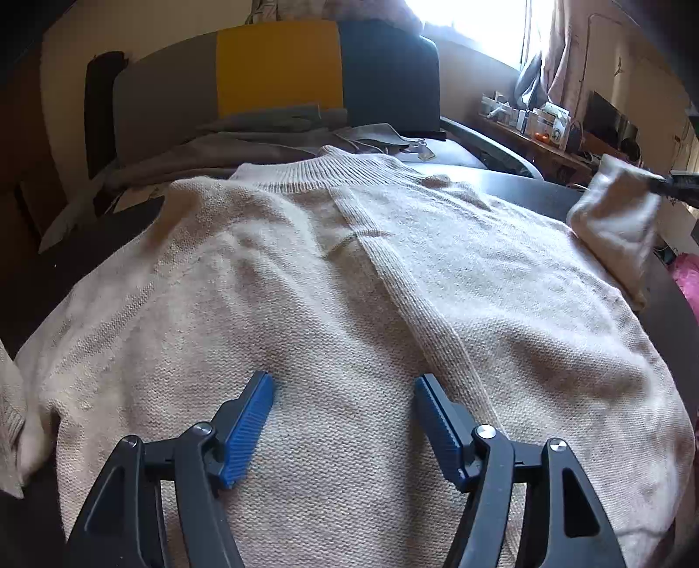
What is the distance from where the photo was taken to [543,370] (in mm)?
121

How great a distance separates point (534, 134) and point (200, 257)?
1.403 meters

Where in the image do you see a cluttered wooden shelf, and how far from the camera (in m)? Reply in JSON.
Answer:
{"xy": [538, 126], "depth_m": 0.797}

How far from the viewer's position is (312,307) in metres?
0.151

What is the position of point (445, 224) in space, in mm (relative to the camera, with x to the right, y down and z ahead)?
(92, -70, 222)

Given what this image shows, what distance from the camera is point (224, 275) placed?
169 mm

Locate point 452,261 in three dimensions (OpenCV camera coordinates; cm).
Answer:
(8.2, -3.0, 18.7)

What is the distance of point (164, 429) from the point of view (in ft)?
0.324

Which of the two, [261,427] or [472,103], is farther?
[472,103]

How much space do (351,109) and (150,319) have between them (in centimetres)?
80.4

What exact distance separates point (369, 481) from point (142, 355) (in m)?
0.140

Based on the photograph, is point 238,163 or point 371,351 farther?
point 238,163

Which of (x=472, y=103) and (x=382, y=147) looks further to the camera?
(x=472, y=103)

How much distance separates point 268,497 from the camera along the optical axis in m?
0.086

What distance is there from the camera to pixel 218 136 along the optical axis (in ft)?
1.796

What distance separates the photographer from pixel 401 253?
186 mm

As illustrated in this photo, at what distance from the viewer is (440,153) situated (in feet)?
2.026

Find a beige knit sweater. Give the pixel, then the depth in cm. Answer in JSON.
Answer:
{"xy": [349, 279], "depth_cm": 17.1}

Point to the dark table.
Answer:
[524,192]

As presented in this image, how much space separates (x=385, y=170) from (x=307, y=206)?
123 millimetres
